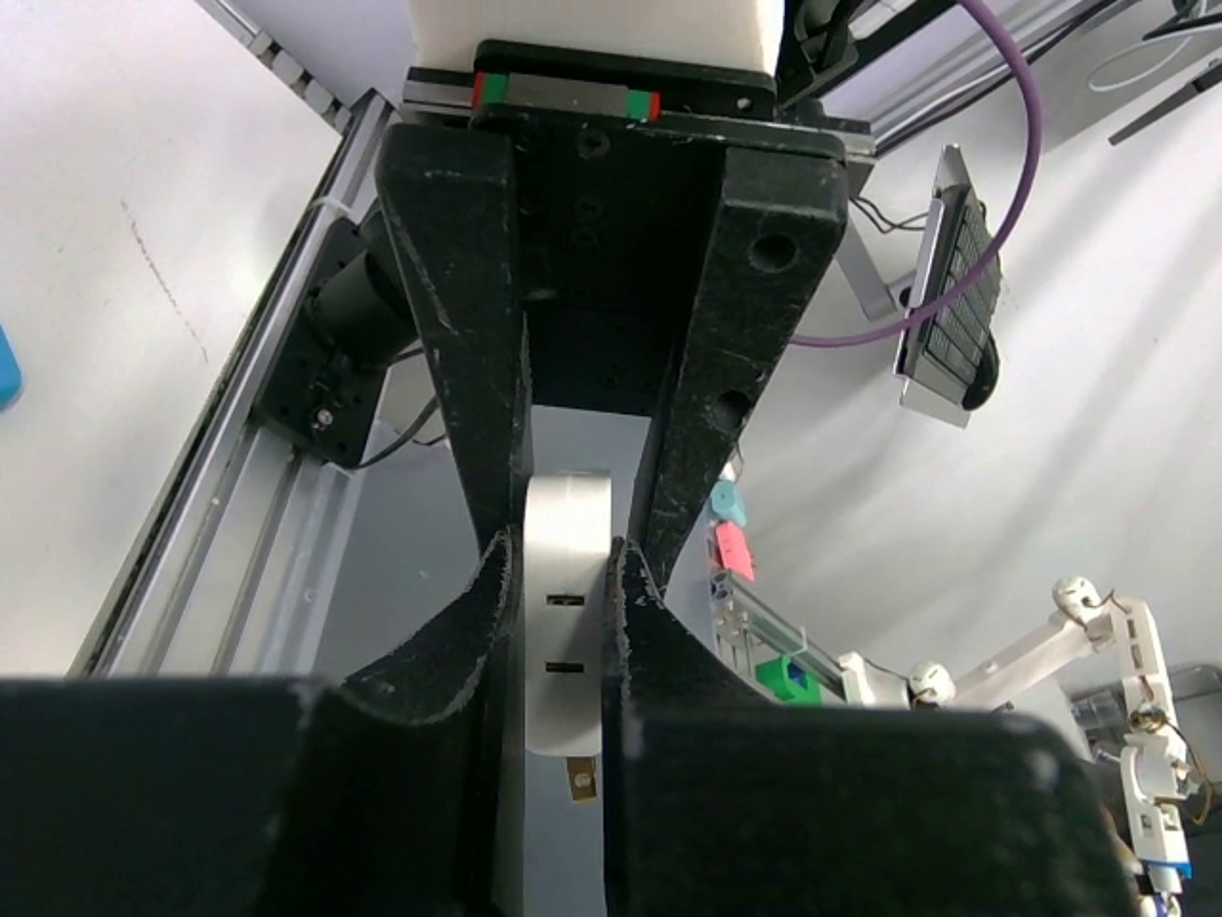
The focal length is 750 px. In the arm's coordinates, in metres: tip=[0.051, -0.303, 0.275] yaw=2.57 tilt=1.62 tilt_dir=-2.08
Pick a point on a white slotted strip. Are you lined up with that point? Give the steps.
White slotted strip: pixel (569, 547)
Going straight down, the gripper lands at: (39, 826)
Offset right in the image: about -0.011 m (measured in the arm's xy plane; from this camera angle, the point appears right of the landing spot)
Offset up in the image: about -0.009 m (measured in the arm's xy plane; from this camera angle, the point appears above the landing spot)
Image right, in the arm's axes = (cos(yaw), sin(yaw)) = (cos(2.57), sin(2.57)) = (-0.841, 0.541)
Image up, in the arm's axes = (-sin(yaw), cos(yaw)) = (-0.541, -0.841)
Move = offset right * image right + offset up * image up = -0.011 * (-0.841, 0.541) + (-0.009) * (-0.541, -0.841) = (0.014, 0.002) m
Goal = tip + move = (0.051, -0.303) + (0.014, 0.002) = (0.065, -0.301) m
Distance to move = sqrt(0.014^2 + 0.002^2) = 0.014 m
Lined up (within 0.02 m)? 0.014 < 0.02, so yes
